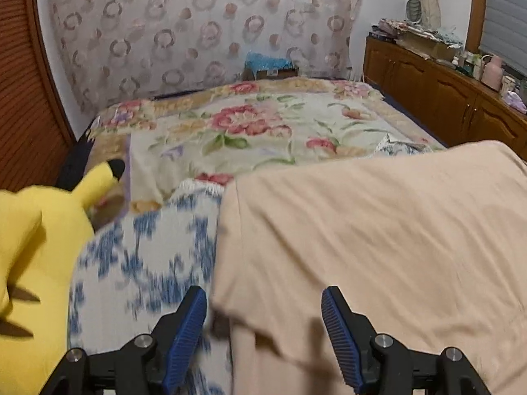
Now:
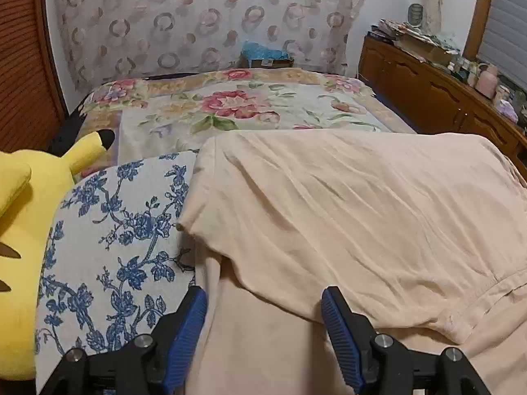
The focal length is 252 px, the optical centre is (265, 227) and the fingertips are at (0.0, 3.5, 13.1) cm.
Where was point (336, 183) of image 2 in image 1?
[370, 228]
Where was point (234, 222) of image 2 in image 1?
[267, 289]
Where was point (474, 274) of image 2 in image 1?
[502, 306]
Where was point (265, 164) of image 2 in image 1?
[295, 215]
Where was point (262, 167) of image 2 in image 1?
[292, 220]
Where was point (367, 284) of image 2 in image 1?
[402, 336]
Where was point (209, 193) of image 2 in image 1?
[238, 259]
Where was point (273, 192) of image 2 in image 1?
[307, 249]
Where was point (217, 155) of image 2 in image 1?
[241, 209]
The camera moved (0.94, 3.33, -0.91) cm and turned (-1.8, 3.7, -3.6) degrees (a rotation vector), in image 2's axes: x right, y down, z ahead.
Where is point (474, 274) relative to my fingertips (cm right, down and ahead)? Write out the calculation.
In image 1: (502, 306)
Lens distortion: too large to triangulate
Depth ≈ 14.8 cm
Right of the camera ≈ 16.8 cm
Down from the camera ≈ 3.7 cm
From the fingertips = (right, down, depth) − fingertips = (16.8, 3.7, 14.8) − (0.0, 3.5, 13.1) = (16.8, 0.2, 1.7) cm
Would closing now pinch that exact spot? no
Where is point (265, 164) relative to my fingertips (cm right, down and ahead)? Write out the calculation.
In image 1: (295, 215)
Lens distortion: small
With the camera's turn undone = (295, 215) rotated by (1.8, -3.7, 3.6) degrees = (280, 209)
Shift in y = 209 − 164 = 45 px
Pixels from centre = 209 − 227 = -18 px
Depth = (focal length × move down − pixels from centre × move ahead) / shift = (252 × 3.33 − (-18) × (-0.91)) / 45 = (839.16 − 16.38) / 45 = 822.78 / 45 = 18.3 cm
Right of the camera = (x − centre x) × depth / focal length = (265 − 265) × 18.3 / 252 = 0.0 cm
Down from the camera = (y − centre y) × depth / focal length = (164 − 227) × 18.3 / 252 = -4.6 cm
From the fingertips = (right, down, depth) − fingertips = (0.0, -4.6, 18.3) − (0.0, 3.5, 13.1) = (0.0, -8.1, 5.2) cm
Would closing now pinch that exact spot? no
